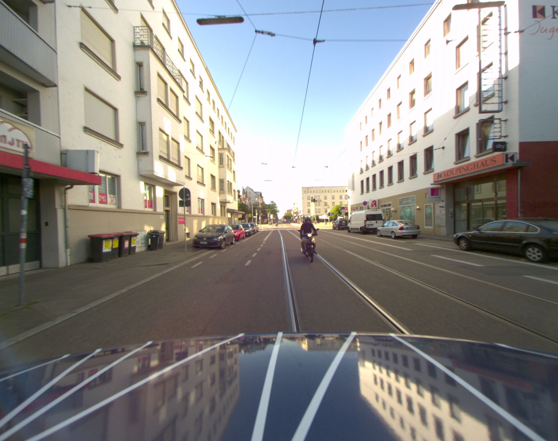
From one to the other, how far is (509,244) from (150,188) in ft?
56.7

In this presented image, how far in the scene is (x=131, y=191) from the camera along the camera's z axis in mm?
11156

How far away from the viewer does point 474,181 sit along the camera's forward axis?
564 inches

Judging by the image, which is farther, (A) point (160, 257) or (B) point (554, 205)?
(B) point (554, 205)

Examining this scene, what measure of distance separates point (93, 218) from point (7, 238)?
8.08 ft

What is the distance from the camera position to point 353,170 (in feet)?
119

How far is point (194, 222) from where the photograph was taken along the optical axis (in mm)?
18927

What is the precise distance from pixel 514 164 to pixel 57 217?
20.3m

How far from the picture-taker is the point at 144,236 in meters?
11.6

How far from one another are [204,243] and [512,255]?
13394 millimetres

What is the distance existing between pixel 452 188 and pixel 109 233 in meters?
21.4

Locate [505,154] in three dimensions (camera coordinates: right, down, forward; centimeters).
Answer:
(1211, -348, 1154)

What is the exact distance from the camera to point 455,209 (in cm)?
1592

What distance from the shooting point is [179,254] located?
36.1 feet

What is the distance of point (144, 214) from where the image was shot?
12001mm

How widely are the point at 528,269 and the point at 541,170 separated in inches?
316

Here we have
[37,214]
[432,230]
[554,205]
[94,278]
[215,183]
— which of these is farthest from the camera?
[215,183]

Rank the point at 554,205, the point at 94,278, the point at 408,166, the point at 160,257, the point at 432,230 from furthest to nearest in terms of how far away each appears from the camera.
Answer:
the point at 408,166, the point at 432,230, the point at 554,205, the point at 160,257, the point at 94,278

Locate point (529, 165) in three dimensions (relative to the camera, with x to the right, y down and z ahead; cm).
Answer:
(1233, -271, 1065)

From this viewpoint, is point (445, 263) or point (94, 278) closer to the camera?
point (94, 278)

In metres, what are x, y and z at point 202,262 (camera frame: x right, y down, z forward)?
(-3.26, 1.80, 9.27)

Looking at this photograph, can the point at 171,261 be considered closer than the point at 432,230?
Yes

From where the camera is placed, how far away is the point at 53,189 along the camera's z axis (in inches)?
289
